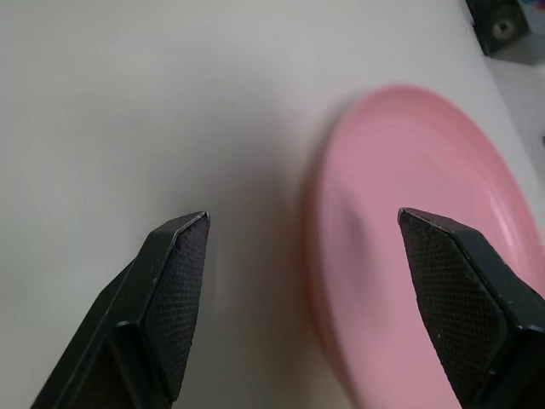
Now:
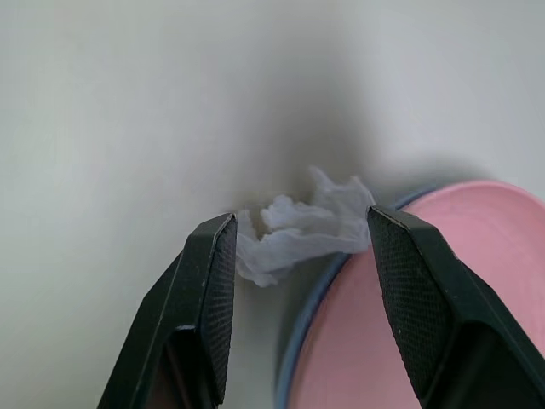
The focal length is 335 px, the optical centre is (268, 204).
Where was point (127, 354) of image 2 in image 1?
on the gripper
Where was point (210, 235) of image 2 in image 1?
on the gripper
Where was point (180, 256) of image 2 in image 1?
on the gripper
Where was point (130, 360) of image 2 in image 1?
on the gripper
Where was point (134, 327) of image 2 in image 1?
on the gripper
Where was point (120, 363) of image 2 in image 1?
on the gripper
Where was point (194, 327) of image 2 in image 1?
on the gripper
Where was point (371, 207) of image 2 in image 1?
on the gripper
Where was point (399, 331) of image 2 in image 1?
on the gripper
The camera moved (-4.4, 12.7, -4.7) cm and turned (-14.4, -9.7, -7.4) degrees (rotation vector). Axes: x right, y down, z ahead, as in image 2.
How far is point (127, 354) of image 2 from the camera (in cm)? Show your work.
Same point in image 1: it moves with the camera, so can't triangulate
Estimated depth ≈ 5.7 cm
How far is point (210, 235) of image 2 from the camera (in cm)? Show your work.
Same point in image 1: it moves with the camera, so can't triangulate
Estimated depth ≈ 7.6 cm
